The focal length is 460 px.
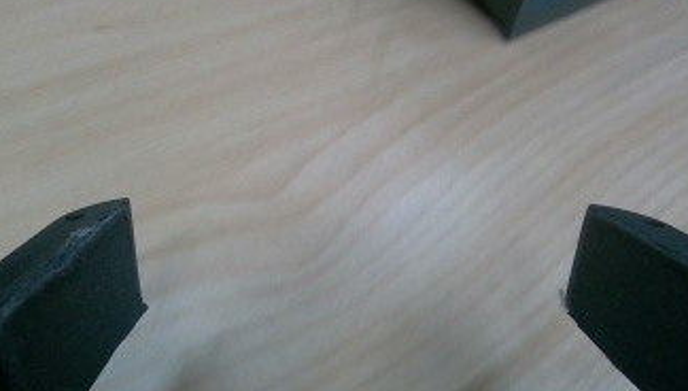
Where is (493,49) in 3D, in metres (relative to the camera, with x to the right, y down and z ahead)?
(0.060, -0.059, 0.192)

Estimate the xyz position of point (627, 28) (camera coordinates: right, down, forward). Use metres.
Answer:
(0.120, -0.071, 0.206)

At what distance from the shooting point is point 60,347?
0.062 m

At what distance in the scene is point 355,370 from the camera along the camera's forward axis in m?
0.114

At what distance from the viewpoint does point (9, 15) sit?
0.610 feet

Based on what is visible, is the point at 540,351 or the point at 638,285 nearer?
the point at 638,285

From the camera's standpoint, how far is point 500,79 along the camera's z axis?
0.181 meters

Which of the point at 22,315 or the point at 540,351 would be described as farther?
the point at 540,351

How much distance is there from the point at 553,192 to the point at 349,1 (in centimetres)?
11.9

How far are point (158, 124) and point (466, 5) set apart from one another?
14.2cm

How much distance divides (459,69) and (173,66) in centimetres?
11.1

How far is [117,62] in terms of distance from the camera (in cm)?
17.3

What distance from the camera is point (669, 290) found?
72mm

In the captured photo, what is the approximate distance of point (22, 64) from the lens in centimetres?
16.9

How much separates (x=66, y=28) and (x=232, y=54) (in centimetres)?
7.1

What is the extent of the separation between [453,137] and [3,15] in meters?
0.192

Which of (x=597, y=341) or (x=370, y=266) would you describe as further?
(x=370, y=266)

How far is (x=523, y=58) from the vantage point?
190 mm

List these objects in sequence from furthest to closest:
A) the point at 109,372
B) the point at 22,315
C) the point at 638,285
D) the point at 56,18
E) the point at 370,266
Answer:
the point at 56,18 > the point at 370,266 > the point at 109,372 > the point at 638,285 > the point at 22,315

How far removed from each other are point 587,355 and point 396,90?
0.345 ft

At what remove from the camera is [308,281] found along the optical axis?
0.416 feet

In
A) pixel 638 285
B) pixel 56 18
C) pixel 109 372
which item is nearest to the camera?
pixel 638 285

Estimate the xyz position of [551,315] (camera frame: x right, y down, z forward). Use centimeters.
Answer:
(5.5, 3.2, 12.7)
